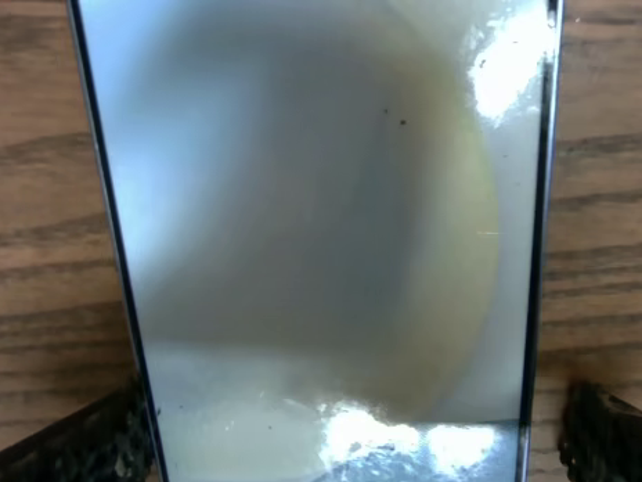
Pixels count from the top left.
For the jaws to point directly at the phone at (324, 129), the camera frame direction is up.
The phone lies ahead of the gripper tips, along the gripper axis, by 0.9 centimeters.
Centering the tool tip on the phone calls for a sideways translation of 0.6 centimeters to the left.
